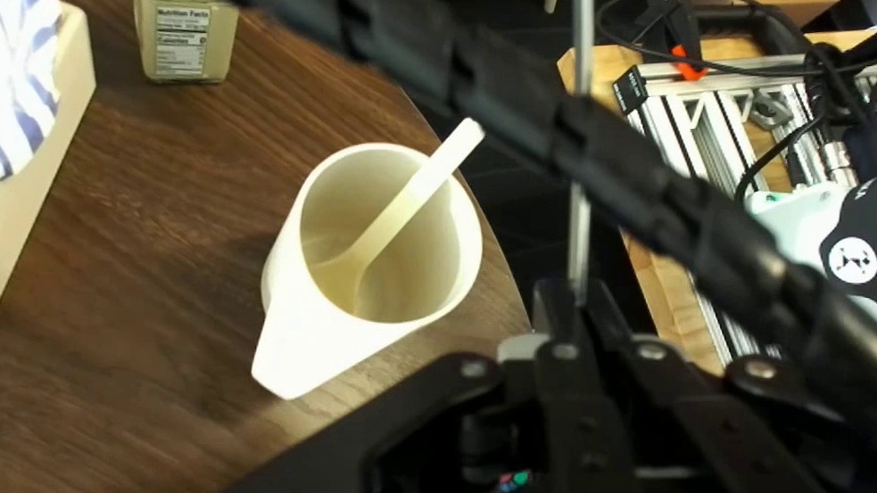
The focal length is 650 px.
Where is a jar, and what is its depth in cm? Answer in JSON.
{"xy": [220, 36], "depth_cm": 32.2}
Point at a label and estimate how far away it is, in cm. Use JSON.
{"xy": [181, 40], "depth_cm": 31.8}
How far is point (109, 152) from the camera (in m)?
0.331
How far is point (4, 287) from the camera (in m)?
0.296
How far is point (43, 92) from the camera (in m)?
0.249
